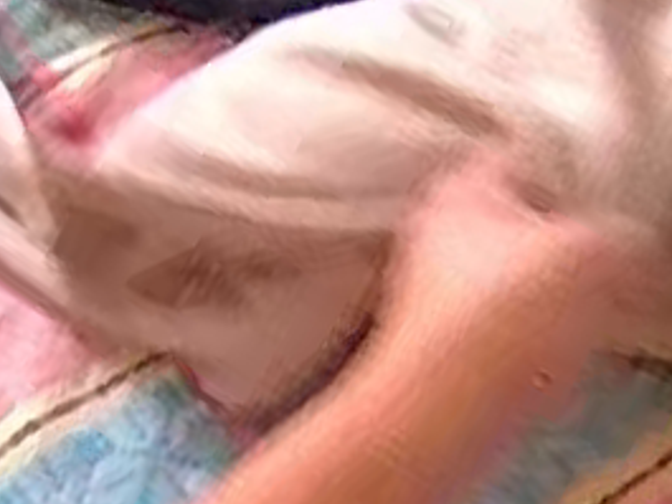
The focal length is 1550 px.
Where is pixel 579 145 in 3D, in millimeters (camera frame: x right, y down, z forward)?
(82, -36, 522)

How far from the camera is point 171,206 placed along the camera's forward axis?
1.934ft

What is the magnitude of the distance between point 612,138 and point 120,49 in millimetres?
301

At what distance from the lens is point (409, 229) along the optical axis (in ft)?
1.651

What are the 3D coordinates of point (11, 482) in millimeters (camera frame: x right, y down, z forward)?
(-126, 89, 618)

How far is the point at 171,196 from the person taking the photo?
1.929ft

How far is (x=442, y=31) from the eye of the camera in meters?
0.601

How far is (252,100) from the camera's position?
60.3cm

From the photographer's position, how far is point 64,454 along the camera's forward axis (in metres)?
0.618

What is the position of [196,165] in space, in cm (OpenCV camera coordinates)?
(-5.3, -3.3, 59.7)

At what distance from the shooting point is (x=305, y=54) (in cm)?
60.5

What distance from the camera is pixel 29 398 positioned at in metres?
0.641

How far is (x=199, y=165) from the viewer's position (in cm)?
59.6
